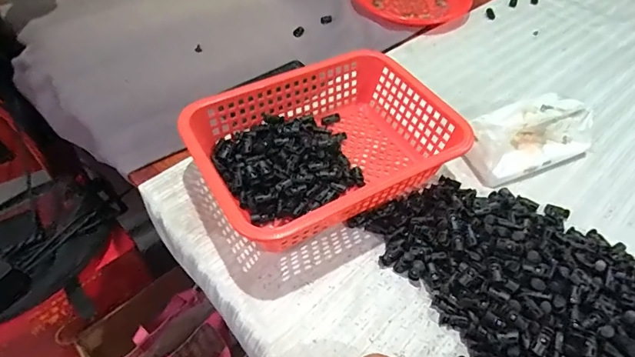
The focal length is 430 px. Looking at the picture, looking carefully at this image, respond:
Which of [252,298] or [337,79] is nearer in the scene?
[252,298]

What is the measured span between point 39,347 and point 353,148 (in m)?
0.583

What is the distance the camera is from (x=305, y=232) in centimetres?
46.6

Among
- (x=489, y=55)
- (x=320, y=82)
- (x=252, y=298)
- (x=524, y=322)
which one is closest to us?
(x=524, y=322)

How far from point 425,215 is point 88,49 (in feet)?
1.826

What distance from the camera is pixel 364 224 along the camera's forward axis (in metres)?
0.500

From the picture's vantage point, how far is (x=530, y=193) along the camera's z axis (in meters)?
0.539

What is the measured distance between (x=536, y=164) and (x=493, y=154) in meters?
0.066

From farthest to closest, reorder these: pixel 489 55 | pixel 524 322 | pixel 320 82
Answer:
pixel 489 55 → pixel 320 82 → pixel 524 322

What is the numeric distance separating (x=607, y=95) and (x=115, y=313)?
0.890 m

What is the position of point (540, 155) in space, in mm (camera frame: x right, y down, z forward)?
(285, -29, 553)

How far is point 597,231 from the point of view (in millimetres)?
504

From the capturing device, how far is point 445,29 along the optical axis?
0.778 meters

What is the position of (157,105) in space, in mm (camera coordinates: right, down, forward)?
(-219, -101, 593)

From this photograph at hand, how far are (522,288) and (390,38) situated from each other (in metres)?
0.485

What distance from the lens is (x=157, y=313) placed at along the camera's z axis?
0.798 m

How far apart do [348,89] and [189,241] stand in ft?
0.980

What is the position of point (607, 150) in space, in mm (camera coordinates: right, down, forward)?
(399, -39, 595)

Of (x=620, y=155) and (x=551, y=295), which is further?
(x=620, y=155)

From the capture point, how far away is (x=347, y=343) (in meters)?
0.415

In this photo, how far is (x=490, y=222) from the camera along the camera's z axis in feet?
1.539

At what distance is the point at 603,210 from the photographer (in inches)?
20.94

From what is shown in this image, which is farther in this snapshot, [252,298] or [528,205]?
[528,205]
